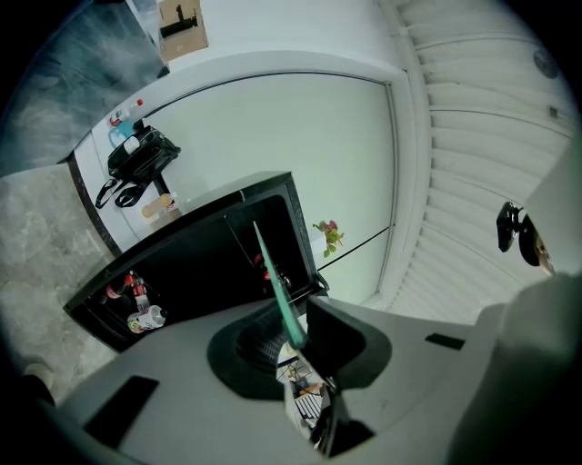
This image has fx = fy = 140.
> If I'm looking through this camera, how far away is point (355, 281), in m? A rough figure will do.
From the viewpoint of this photo, point (355, 281) is 2.0 metres away.
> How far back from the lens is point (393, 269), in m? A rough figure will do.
Point (393, 269) sits 2.1 metres from the camera.
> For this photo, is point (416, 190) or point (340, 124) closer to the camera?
The nearer to the camera, of point (416, 190) and point (340, 124), is point (340, 124).
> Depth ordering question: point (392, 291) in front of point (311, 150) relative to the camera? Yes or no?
no
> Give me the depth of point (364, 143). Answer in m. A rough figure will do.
The estimated depth of point (364, 143) from the camera is 1.1 metres.
